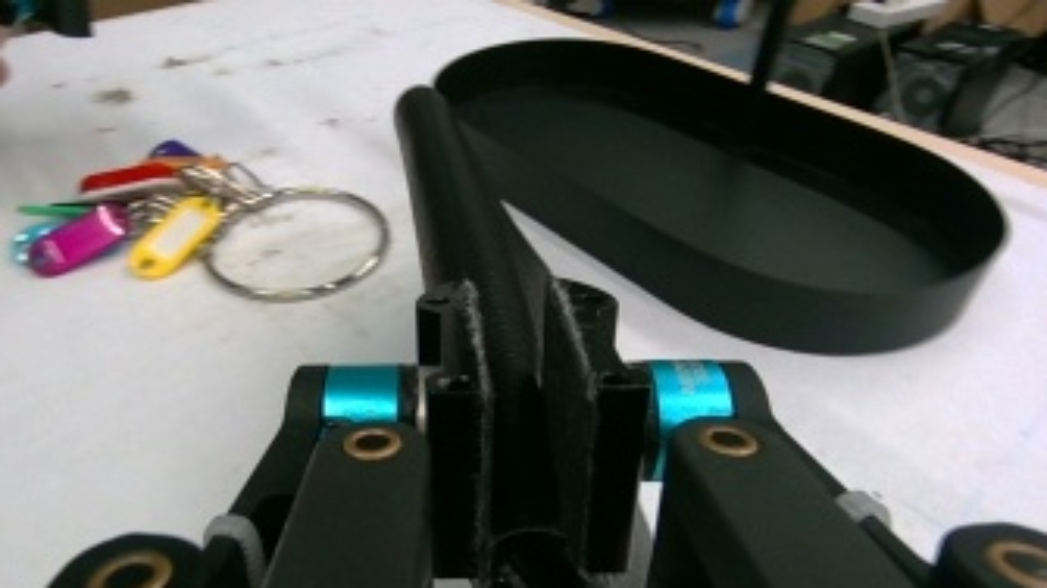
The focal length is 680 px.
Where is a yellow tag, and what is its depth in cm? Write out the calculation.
Pixel: (164, 248)
Opposite edges: (136, 274), (212, 204)
Size in the image = sqrt((212 - 136)^2 + (274 - 204)^2) = 103 px
Physical size: about 4.6 cm
Distance from the camera = focal length * physical size / size in the image = 680 * 4.6 / 103 = 30.4 cm
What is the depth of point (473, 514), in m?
0.089
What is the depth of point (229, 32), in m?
0.549
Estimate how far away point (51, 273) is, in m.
0.295
